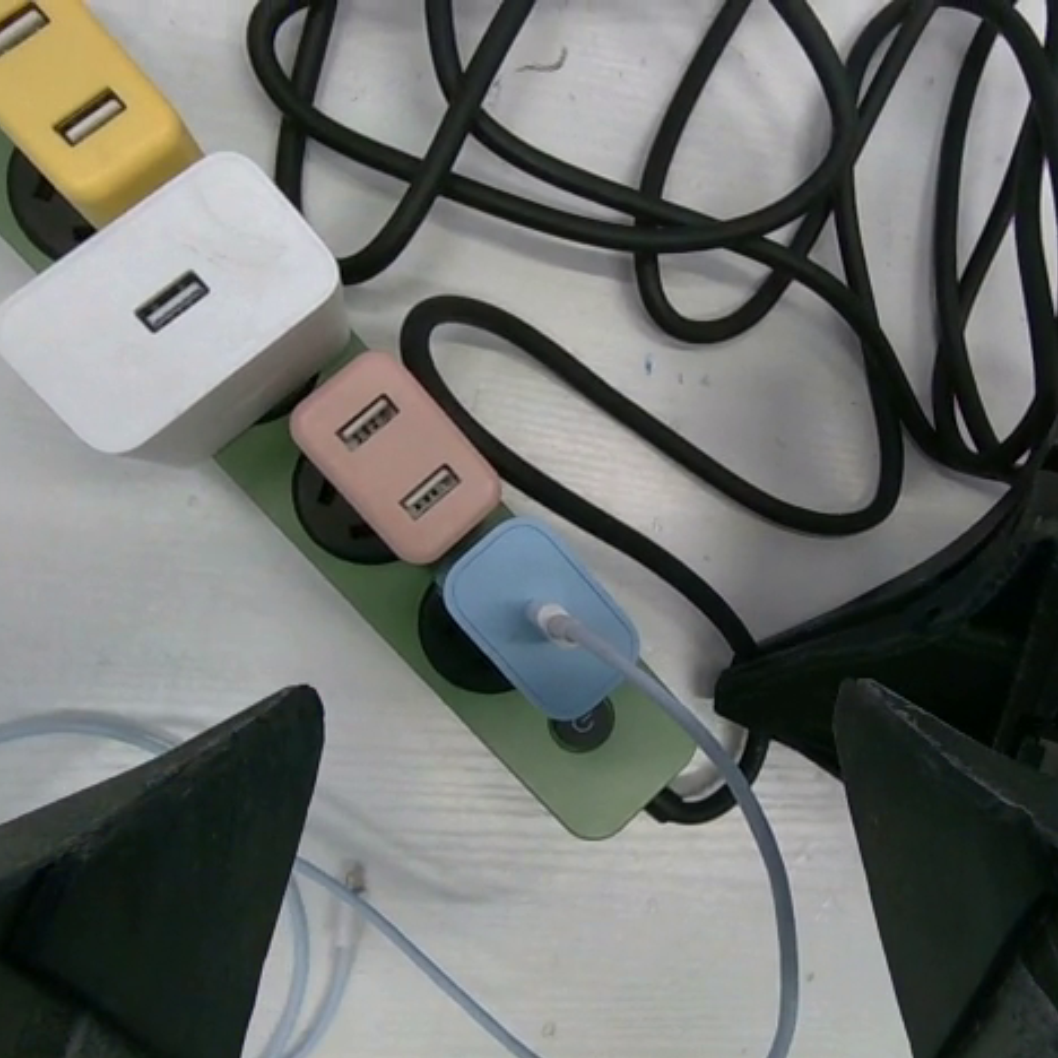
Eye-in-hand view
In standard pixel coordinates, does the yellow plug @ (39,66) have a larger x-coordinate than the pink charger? no
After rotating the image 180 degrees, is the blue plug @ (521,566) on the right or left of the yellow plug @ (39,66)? left
